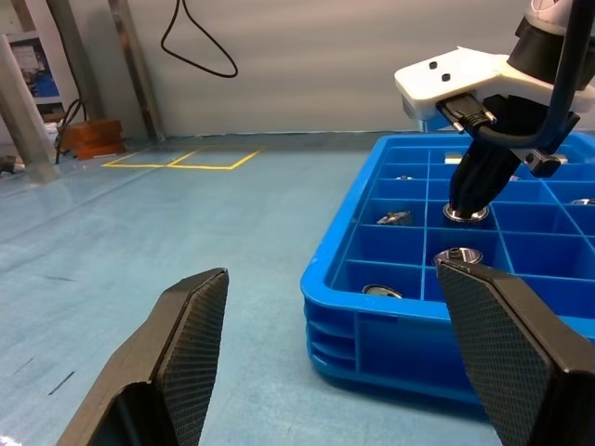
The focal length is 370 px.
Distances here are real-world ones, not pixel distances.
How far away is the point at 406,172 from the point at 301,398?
0.294 m

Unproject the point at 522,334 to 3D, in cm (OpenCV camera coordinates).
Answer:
(4.1, 2.0, 6.7)

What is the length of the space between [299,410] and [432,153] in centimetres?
35.6

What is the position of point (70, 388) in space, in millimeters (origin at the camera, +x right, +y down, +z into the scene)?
(-140, 100, 221)

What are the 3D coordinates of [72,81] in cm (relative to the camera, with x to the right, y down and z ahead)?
(-53.9, -34.4, 85.6)

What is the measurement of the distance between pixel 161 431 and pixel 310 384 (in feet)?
0.513

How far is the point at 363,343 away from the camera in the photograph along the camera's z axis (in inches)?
7.22

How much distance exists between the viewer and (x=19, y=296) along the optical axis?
318 mm

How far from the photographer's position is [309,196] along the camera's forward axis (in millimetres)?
473

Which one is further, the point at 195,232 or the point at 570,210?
the point at 195,232

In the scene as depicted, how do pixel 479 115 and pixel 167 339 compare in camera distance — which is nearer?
pixel 167 339

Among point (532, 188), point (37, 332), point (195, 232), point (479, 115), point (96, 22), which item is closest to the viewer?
point (479, 115)

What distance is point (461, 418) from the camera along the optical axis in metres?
0.178

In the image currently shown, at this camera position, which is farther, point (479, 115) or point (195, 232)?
point (195, 232)

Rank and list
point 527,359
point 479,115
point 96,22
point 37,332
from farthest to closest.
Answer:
1. point 96,22
2. point 37,332
3. point 479,115
4. point 527,359

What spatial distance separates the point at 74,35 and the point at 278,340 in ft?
3.040

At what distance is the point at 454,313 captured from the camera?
3.84 inches

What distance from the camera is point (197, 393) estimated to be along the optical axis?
0.076 meters

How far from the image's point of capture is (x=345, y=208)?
28.2 centimetres

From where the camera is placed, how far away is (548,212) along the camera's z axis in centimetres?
29.1

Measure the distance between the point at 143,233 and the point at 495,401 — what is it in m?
0.408

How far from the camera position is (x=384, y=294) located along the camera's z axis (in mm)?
230

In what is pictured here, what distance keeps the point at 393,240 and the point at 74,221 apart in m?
0.403
